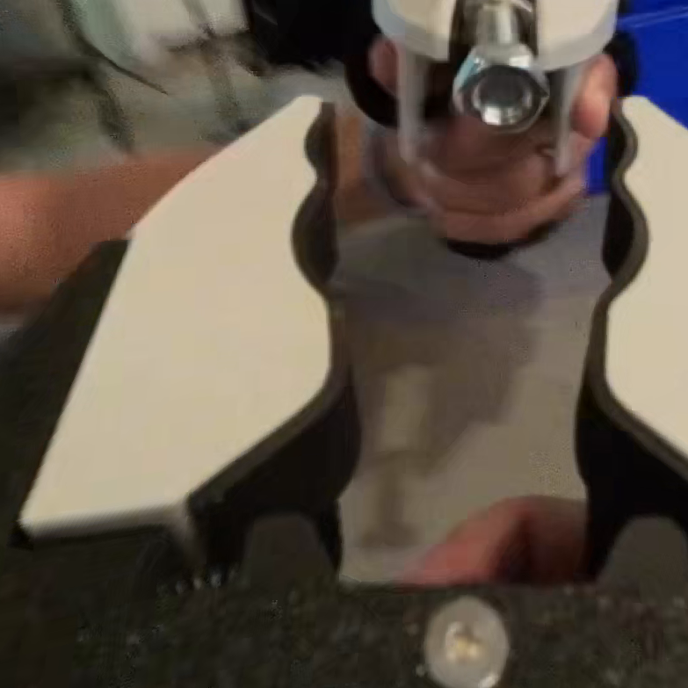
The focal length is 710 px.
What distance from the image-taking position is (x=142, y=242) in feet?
0.314

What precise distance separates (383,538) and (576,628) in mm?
215

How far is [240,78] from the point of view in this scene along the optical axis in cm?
392.0

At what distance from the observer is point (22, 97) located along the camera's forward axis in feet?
14.664

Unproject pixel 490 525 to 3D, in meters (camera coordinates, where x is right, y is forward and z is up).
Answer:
(0.050, 0.249, -0.056)

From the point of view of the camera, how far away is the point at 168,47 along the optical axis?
491.0cm

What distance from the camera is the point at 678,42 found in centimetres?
33.1

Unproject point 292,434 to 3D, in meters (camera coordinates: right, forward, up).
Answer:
(-0.004, 0.074, -0.007)

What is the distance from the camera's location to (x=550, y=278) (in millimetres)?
351

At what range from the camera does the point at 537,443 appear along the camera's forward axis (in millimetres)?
274

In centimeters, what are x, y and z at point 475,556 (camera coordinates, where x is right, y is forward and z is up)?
(4.4, 24.0, -6.2)

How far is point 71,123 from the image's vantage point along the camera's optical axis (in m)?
3.991

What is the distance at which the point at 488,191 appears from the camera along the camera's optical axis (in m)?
0.247
